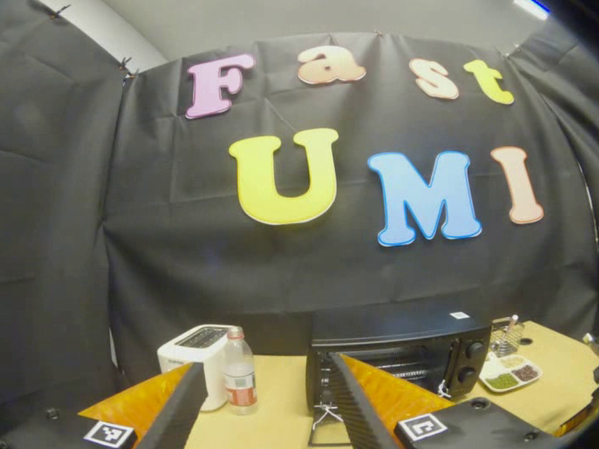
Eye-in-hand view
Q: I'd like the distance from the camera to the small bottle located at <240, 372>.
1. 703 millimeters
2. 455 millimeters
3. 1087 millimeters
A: 2.
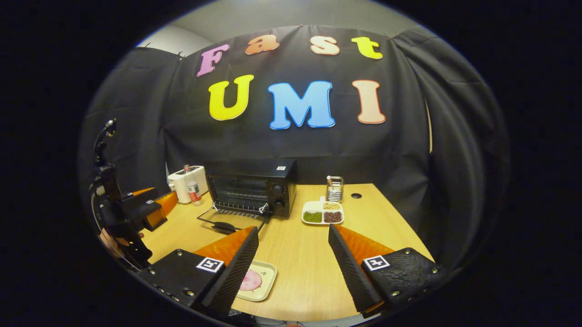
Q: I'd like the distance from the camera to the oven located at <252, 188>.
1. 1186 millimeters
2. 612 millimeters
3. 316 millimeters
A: 2.
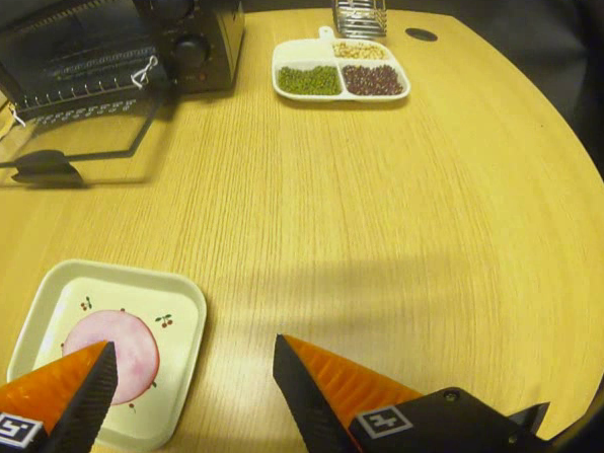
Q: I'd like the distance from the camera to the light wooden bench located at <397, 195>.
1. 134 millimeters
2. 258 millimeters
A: 2.
